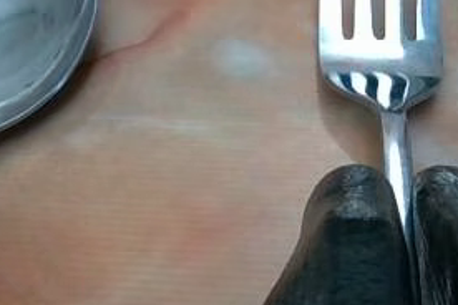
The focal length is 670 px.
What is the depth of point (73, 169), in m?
0.117
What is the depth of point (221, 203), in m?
0.113
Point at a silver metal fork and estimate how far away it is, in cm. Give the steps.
Location: (390, 72)
Endpoints: (321, 63), (442, 63)
Size in pixels = 442 - 321 = 121 px
True size ≈ 2.4 cm
Depth = focal length * true size / size in pixels = 670 * 2.4 / 121 = 13.3 cm
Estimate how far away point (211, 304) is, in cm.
10.1
